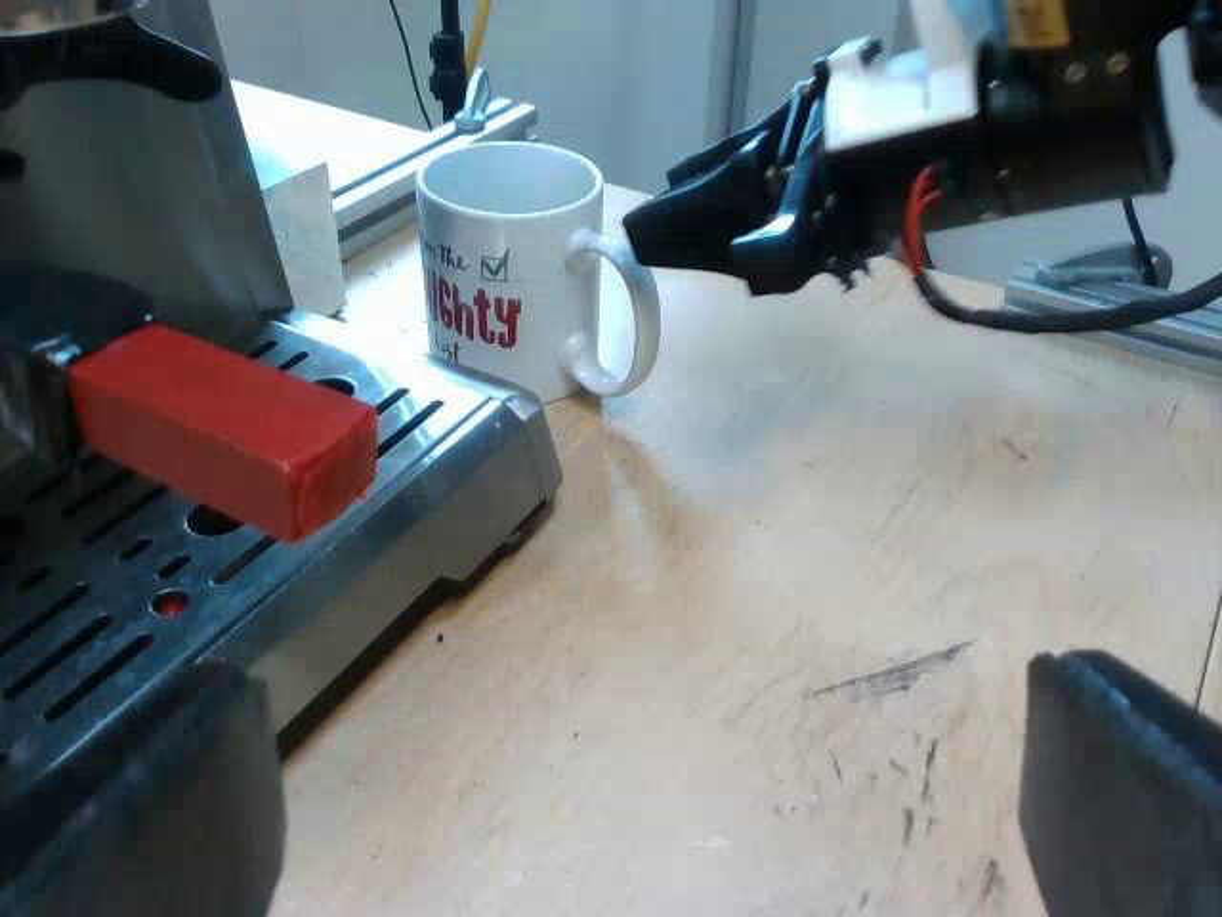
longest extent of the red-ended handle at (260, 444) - 4.9 centimeters
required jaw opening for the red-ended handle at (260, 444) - 2.4 centimeters
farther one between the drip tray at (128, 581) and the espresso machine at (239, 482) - The drip tray
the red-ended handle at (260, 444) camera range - 17.1 centimeters
